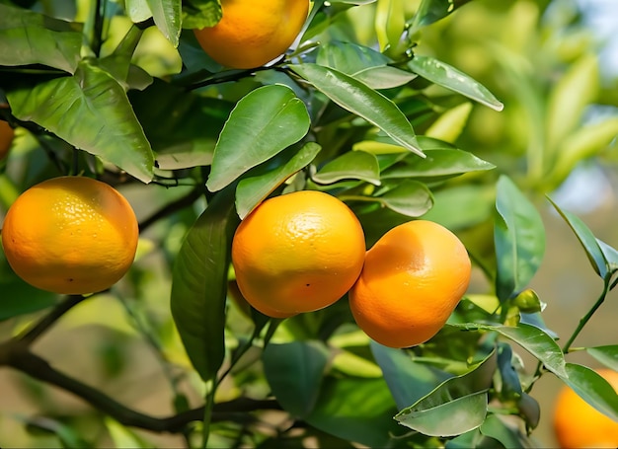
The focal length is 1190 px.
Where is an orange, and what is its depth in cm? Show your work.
Pixel: (297, 253)
Edges: (238, 286), (357, 219)
Span in the image = sqrt((357 - 238)^2 + (286 - 219)^2) = 137 px
Physical span ≈ 6.0 cm
Depth = focal length * physical span / span in the image = 1190 * 6.0 / 137 = 52.1 cm
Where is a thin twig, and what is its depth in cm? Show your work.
Pixel: (49, 320)
Edges: (21, 342), (81, 295)
Span in the image = sqrt((81 - 21)^2 + (342 - 295)^2) = 76 px
Physical span ≈ 4.4 cm
Depth = focal length * physical span / span in the image = 1190 * 4.4 / 76 = 68.9 cm
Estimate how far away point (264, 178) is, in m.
0.533
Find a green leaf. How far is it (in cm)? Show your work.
Pixel: (203, 284)
Edges: (199, 375), (217, 193)
Span in the image = sqrt((217 - 199)^2 + (375 - 193)^2) = 183 px
Physical span ≈ 8.9 cm
Depth = focal length * physical span / span in the image = 1190 * 8.9 / 183 = 57.9 cm
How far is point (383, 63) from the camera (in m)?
0.585
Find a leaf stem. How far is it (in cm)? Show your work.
Pixel: (587, 316)
Edges: (564, 352), (609, 279)
Span in the image = sqrt((609 - 564)^2 + (352 - 279)^2) = 86 px
Physical span ≈ 4.3 cm
Depth = focal length * physical span / span in the image = 1190 * 4.3 / 86 = 59.5 cm
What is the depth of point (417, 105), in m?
0.638
